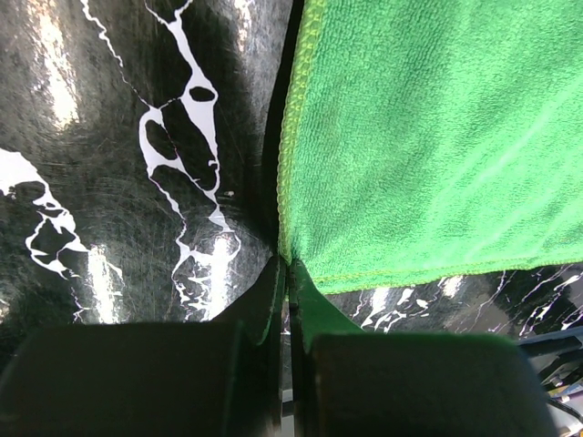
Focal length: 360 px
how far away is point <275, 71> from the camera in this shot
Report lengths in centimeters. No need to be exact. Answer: 11 centimeters
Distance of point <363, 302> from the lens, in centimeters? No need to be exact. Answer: 20 centimeters
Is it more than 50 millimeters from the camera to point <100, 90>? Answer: Yes
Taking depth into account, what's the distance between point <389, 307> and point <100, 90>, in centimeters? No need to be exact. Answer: 19 centimeters
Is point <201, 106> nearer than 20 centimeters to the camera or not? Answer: Yes
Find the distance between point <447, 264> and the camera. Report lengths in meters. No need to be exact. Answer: 0.20 meters
